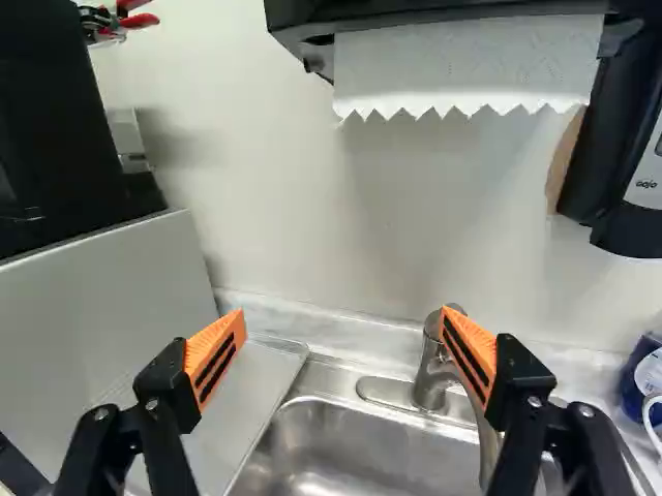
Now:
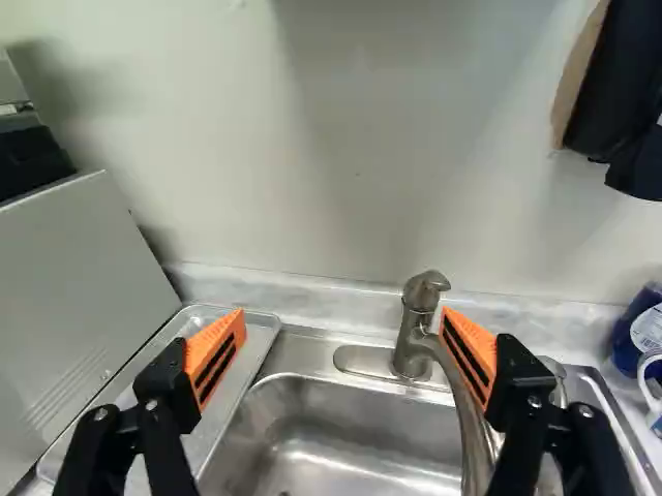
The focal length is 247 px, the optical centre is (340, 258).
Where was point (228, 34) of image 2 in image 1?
[302, 121]
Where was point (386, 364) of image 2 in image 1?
[406, 396]
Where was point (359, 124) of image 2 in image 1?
[393, 187]
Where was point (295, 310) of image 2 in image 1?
[322, 340]
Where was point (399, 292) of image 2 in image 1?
[421, 328]
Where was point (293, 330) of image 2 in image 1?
[319, 358]
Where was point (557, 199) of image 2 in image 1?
[556, 254]
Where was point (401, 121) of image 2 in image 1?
[427, 187]
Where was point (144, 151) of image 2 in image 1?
[218, 196]
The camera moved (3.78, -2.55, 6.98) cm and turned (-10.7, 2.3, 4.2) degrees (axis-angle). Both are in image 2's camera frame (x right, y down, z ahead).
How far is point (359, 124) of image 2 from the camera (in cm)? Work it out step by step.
Match in image 1: (393, 187)
Lens distortion: small
Corrected for the turn = (393, 187) rotated by (10.7, -2.3, -4.2) degrees = (379, 131)
Parallax in x = 379 - 359 = 20 px
Pixels from centre = 379 - 340 = 39 px
Depth = (focal length * move right - pixels from centre * move ahead) / parallax = (247 * 3.78 - 39 * 6.98) / 20 = (933.66 - 272.22) / 20 = 661.44 / 20 = 33.1 cm
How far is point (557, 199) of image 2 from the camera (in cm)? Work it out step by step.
Match in image 1: (556, 254)
Lens distortion: small
Corrected for the turn = (556, 254) rotated by (10.7, -2.3, -4.2) degrees = (542, 193)
Parallax in x = 542 - 557 = -15 px
Pixels from centre = 542 - 340 = 202 px
Depth = (focal length * move right - pixels from centre * move ahead) / parallax = (247 * 3.78 - 202 * 6.98) / (-15) = (933.66 - 1409.96) / (-15) = -476.3 / (-15) = 31.8 cm
